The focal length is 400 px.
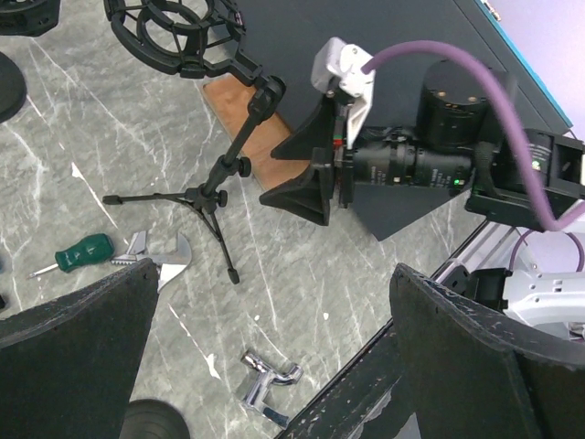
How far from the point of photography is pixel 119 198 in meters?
0.495

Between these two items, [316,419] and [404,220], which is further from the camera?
[404,220]

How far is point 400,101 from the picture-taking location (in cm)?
52.4

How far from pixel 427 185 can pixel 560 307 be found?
0.267 metres

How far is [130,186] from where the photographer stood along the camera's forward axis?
0.513 meters

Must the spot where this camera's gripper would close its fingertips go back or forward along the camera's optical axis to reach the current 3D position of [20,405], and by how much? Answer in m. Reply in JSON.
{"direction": "back", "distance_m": 0.076}

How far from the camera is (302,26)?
1.785ft

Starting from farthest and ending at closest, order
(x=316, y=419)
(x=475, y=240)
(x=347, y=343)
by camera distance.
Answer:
(x=475, y=240)
(x=347, y=343)
(x=316, y=419)

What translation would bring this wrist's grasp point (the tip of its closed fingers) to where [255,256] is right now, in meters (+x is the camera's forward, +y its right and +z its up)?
(0.408, -0.045, -0.034)

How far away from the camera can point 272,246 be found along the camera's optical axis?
0.574 meters

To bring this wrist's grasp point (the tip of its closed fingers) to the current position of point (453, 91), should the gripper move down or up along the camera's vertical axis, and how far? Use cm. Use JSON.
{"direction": "up", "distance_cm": 11.4}

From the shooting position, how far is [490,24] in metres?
0.450

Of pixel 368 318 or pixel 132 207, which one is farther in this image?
pixel 368 318

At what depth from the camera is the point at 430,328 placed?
0.105 metres

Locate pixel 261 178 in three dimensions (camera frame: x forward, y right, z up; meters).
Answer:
(0.587, -0.045, 0.060)

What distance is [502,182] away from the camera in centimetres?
32.9

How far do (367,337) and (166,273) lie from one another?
311 mm

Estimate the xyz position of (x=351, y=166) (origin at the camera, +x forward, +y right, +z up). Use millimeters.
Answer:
(355, 53, 47)

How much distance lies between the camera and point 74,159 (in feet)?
1.616

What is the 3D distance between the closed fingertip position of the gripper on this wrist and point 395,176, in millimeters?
245

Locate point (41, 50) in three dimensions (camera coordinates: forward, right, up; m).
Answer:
(0.516, -0.332, 0.223)

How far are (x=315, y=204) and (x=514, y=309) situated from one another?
0.315m

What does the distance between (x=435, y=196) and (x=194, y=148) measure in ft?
1.142

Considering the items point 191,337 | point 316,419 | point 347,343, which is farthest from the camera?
point 347,343

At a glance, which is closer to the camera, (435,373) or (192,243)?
(435,373)

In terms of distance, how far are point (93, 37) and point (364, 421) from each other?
66.2cm

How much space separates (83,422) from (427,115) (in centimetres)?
30.3
